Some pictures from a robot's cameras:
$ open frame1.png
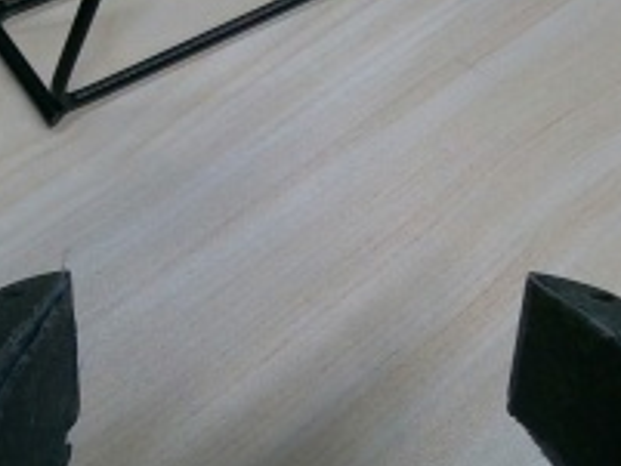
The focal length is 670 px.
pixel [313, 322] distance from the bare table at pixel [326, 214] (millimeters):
27
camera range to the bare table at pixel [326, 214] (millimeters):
157
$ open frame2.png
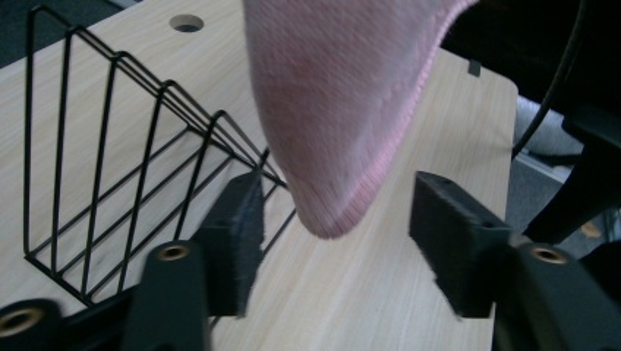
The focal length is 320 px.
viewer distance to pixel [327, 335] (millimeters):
276
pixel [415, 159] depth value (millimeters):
415
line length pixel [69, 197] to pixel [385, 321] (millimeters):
320
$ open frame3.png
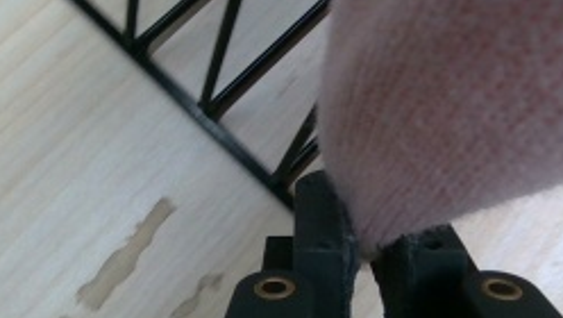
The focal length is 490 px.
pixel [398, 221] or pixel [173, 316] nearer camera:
pixel [398, 221]
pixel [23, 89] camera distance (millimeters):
166
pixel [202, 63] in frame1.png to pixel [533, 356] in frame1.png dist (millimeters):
111
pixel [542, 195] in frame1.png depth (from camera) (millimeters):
172
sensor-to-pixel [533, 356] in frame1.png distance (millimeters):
96
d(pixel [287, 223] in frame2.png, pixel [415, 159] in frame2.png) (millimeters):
196
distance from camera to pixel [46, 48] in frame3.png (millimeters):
169
